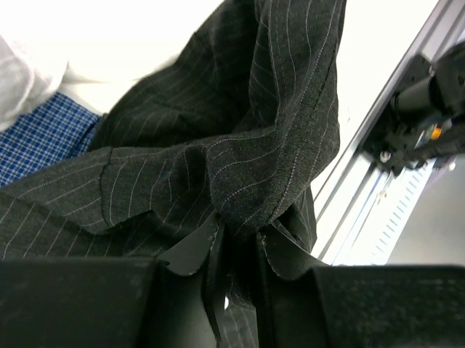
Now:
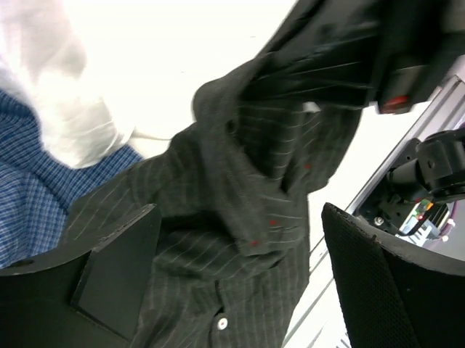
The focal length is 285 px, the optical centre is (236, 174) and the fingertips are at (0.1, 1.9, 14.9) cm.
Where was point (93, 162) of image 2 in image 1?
[2, 124]
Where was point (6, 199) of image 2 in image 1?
out of view
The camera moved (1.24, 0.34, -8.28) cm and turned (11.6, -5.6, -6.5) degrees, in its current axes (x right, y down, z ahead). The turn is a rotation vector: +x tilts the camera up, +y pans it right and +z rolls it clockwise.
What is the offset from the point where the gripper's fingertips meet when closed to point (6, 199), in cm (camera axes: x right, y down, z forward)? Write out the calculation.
Match in image 1: out of view, so can't triangulate
Estimated depth ≈ 28.2 cm
Right of the camera ≈ -23.1 cm
Down from the camera ≈ 2.5 cm
Offset = (right, down, depth) − fingertips = (-23.1, 2.5, 28.2) − (0.1, 1.9, 14.9) = (-23.2, 0.6, 13.3) cm
Between the fingers? no
